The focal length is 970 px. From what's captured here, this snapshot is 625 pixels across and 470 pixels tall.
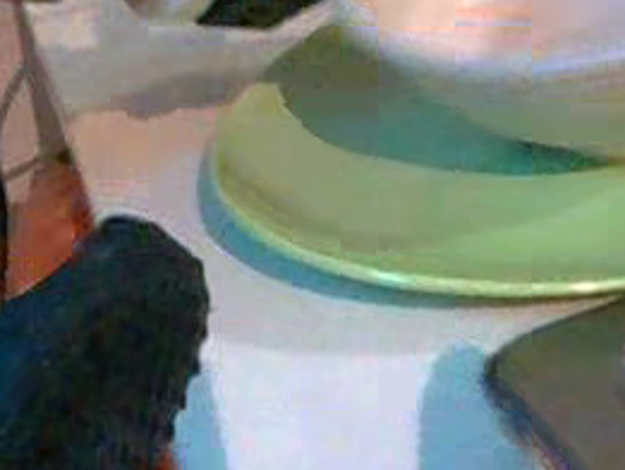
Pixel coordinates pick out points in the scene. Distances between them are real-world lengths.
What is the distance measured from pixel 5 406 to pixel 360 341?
0.556 feet

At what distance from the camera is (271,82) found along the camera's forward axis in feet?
1.15

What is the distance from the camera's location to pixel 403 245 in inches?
10.04

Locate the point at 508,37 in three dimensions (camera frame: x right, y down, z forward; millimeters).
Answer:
(68, -69, 322)

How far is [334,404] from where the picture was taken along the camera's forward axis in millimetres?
217

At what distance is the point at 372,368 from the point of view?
0.23 m

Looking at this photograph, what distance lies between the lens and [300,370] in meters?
0.23

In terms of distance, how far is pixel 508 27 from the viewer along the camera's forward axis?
324 mm

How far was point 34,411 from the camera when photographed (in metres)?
0.07

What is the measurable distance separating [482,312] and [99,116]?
218 millimetres

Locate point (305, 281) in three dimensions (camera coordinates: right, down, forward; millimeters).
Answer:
(-1, 12, 261)

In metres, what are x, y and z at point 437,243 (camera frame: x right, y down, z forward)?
(0.034, 0.002, 0.254)

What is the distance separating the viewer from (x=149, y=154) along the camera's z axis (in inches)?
13.94

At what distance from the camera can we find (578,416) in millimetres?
193
